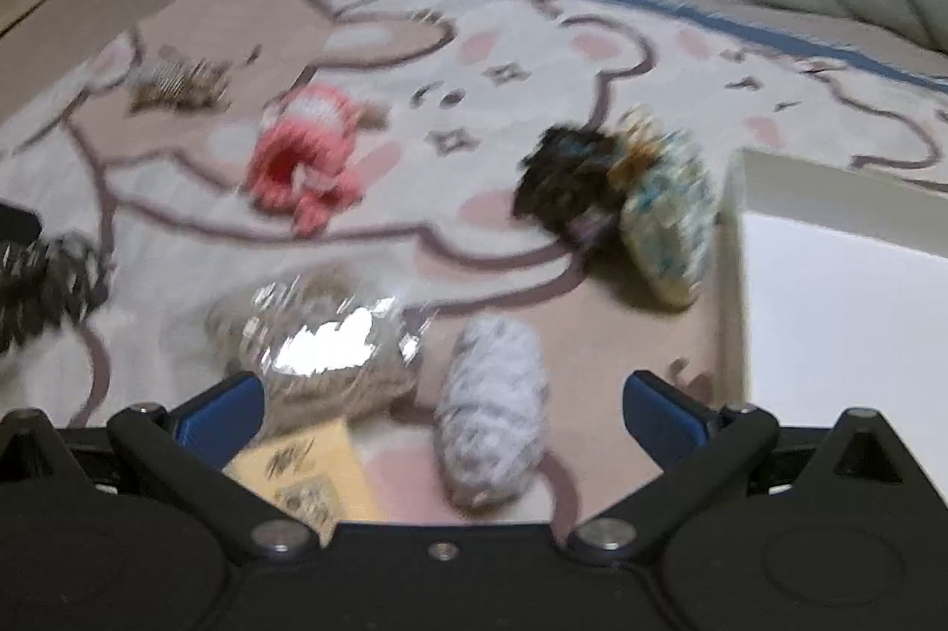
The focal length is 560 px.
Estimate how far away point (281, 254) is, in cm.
32.1
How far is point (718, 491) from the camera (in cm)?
6.5
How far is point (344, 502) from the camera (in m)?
0.193
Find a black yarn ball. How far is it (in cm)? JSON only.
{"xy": [575, 183], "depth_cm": 30.1}
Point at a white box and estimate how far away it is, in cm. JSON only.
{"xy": [877, 310], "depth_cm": 27.0}
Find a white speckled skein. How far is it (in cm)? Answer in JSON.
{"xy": [496, 429], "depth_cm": 20.2}
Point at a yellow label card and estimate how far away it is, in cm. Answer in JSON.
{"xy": [306, 474], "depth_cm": 20.1}
